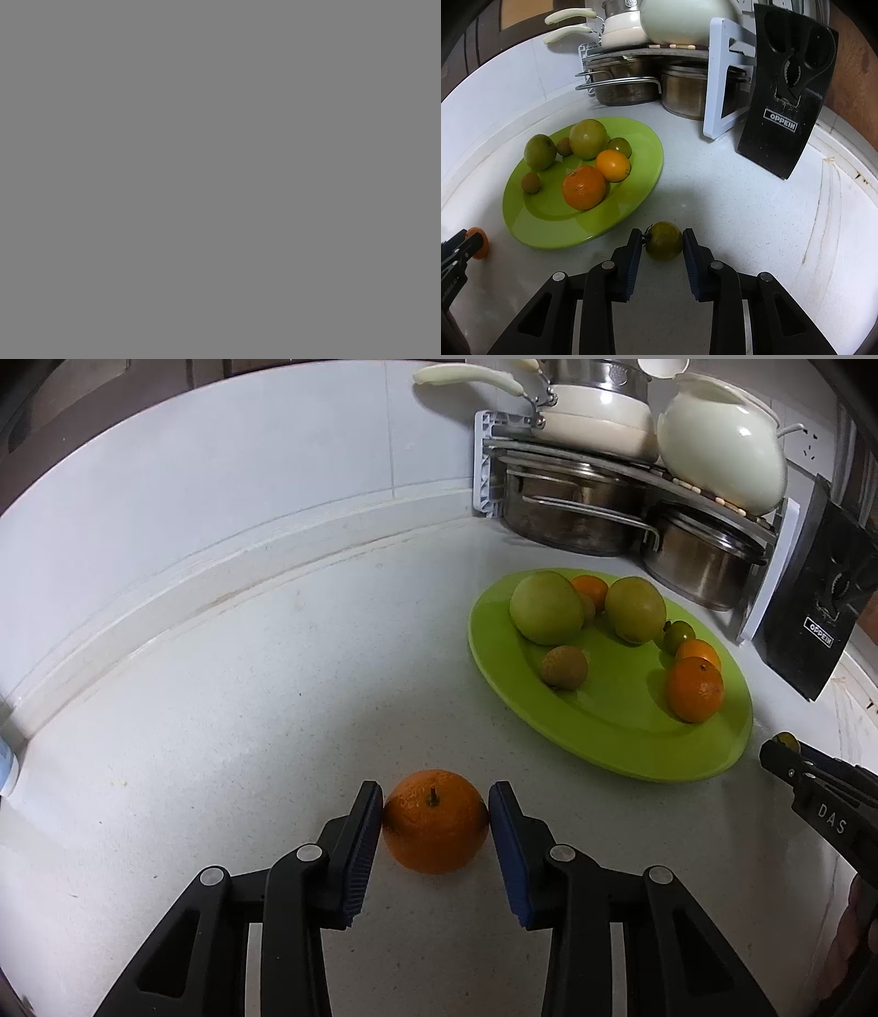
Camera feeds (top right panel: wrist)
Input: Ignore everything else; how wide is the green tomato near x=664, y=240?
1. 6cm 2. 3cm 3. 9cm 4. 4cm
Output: 2
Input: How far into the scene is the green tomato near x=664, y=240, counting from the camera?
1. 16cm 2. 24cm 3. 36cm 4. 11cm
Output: 4
